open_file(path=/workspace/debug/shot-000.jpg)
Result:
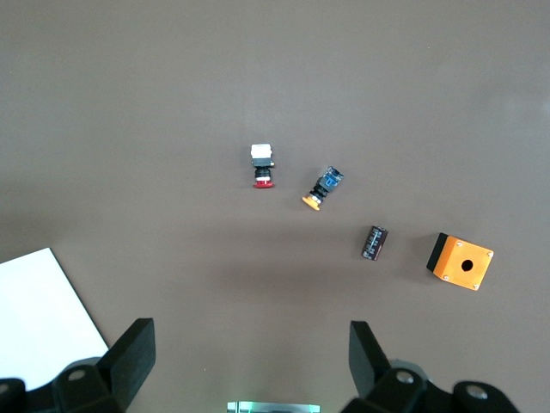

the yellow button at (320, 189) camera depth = 60.6 centimetres
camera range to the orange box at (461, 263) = 58.6 centimetres
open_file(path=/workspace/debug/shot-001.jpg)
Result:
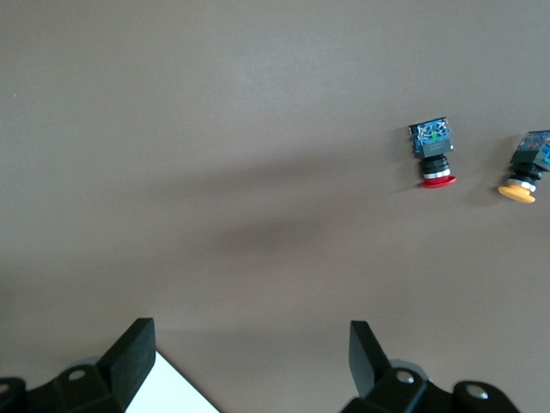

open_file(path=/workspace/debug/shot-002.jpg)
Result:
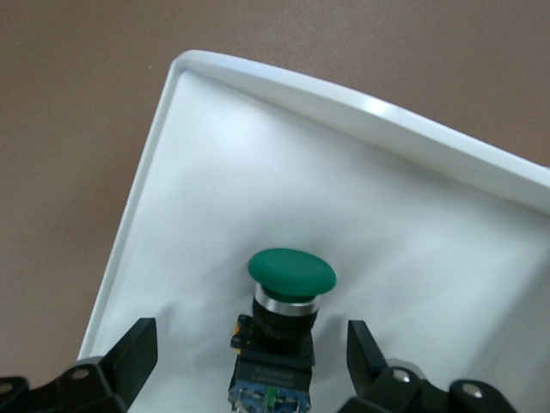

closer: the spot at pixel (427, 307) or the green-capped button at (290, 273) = The green-capped button at (290, 273)
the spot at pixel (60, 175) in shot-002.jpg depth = 23.8 centimetres
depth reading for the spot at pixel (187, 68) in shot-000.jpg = 60.2 centimetres
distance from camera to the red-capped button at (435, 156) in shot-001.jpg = 38.5 centimetres
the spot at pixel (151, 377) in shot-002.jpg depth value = 18.3 centimetres
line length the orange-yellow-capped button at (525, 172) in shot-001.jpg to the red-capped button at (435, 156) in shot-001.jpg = 10.9 centimetres
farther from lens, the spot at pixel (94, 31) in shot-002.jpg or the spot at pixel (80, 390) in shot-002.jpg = The spot at pixel (94, 31) in shot-002.jpg
